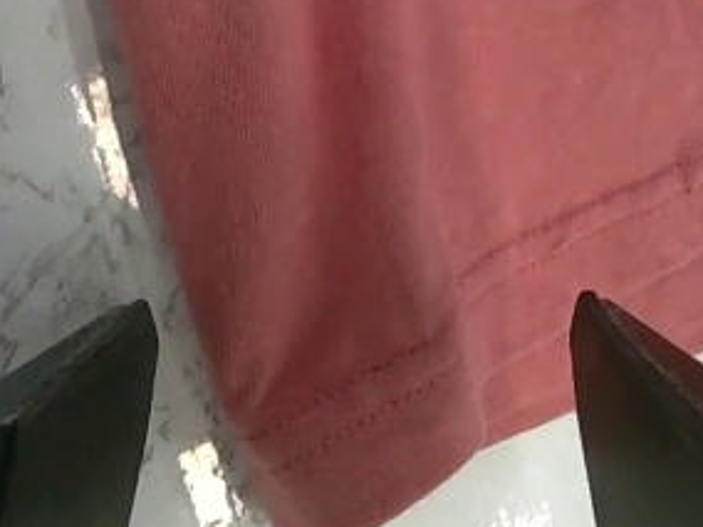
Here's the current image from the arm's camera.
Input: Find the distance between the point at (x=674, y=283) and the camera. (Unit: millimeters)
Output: Roughly 210 mm from the viewpoint.
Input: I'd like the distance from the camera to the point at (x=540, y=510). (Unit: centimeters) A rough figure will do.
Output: Depth: 20 cm.
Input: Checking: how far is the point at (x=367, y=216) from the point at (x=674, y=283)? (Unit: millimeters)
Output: About 85 mm apart.
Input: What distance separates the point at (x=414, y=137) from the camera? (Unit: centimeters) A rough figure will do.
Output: I'd say 16 cm.
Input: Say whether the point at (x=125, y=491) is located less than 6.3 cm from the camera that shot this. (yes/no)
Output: No.
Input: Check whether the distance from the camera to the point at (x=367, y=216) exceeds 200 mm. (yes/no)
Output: No.
